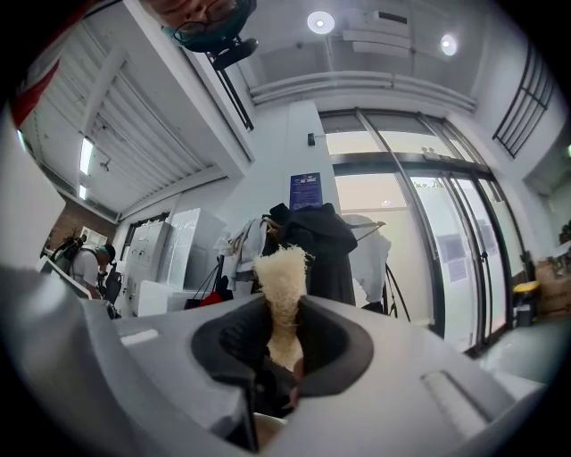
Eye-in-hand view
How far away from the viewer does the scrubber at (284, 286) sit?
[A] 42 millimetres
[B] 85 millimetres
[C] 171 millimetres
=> [B]
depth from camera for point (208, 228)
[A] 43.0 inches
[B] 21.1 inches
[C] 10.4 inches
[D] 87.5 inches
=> [A]
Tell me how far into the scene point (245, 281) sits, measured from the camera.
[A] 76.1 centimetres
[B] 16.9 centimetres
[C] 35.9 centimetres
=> [A]
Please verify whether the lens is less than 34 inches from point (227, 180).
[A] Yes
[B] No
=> [B]
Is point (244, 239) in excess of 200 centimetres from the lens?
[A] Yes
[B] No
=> [B]
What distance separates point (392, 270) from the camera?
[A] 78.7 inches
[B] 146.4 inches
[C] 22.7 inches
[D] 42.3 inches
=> [D]
